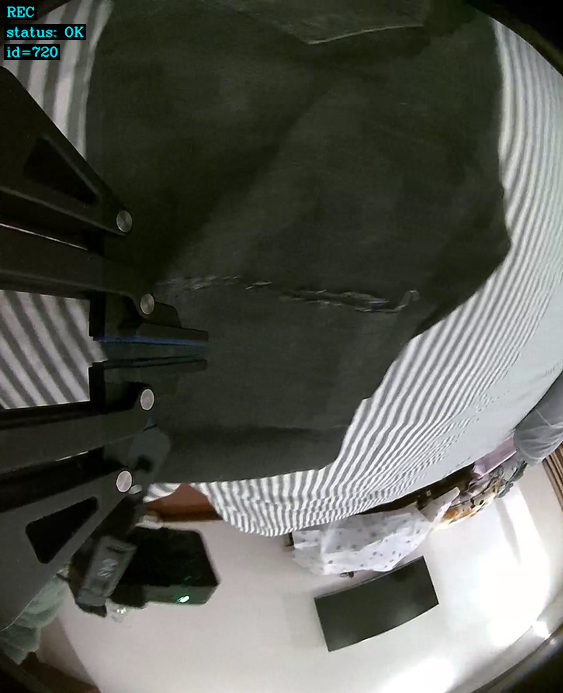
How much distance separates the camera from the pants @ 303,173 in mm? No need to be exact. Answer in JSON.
{"answer_mm": 100}

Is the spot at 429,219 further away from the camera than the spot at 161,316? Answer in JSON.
{"answer": true}

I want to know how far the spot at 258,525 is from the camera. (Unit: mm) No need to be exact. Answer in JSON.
{"answer_mm": 594}

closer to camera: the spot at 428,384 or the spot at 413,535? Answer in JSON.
{"answer": "spot at 428,384"}

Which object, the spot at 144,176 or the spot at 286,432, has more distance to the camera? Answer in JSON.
{"answer": "spot at 286,432"}

